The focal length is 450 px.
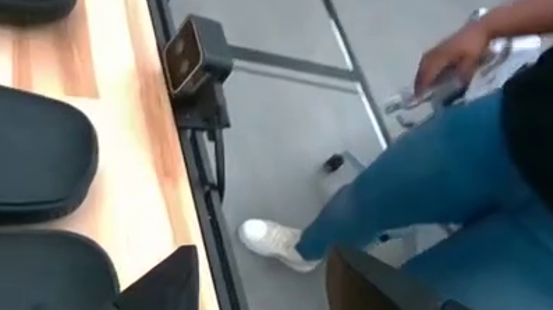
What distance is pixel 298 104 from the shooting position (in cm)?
189.1

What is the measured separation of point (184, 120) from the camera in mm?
344

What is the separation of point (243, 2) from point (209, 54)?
1844 mm

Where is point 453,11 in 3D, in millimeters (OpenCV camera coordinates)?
(1264, -1031, 3493)

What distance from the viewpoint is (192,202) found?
1.028ft

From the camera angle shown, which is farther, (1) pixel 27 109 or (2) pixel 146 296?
(1) pixel 27 109

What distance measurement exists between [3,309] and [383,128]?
2082mm

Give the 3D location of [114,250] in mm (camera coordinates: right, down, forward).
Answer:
(-98, 58, 260)

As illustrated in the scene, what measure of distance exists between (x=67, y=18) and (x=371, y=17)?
2.563m

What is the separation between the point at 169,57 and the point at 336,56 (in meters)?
1.990

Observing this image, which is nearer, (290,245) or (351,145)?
(290,245)

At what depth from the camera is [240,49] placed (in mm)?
1857

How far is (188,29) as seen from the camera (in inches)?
13.03

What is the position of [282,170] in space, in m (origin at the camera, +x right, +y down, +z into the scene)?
(0.015, 0.057, 1.631)

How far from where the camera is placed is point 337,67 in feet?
7.281

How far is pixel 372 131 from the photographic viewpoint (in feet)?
6.908

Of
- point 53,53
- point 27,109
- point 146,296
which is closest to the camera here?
point 146,296

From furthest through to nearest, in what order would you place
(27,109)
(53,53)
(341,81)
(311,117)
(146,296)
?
(341,81) > (311,117) > (53,53) > (27,109) > (146,296)

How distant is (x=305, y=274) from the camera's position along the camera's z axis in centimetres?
140.5

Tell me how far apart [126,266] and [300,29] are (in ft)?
6.785

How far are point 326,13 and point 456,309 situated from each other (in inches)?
98.14

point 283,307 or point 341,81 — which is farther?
point 341,81

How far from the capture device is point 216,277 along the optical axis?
29.1cm
